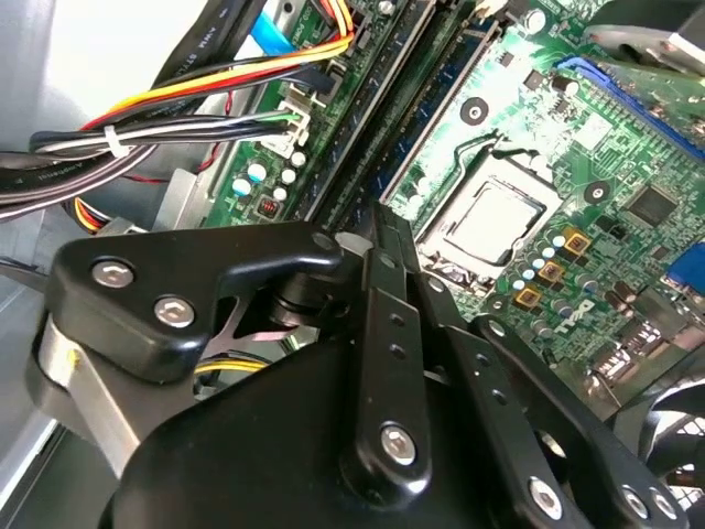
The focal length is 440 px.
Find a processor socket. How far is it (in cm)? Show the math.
Position in the image: (498, 206)
Opposite edges: (454, 263), (528, 169)
Size in the image = √((528 − 454)² + (263 − 169)²) = 120 px
Actual size ≈ 5.5 cm
Depth = focal length × actual size / size in the image = 440 × 5.5 / 120 = 20.2 cm
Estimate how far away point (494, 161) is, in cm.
19.0
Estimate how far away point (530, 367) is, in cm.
11.2
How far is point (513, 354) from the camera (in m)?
0.115
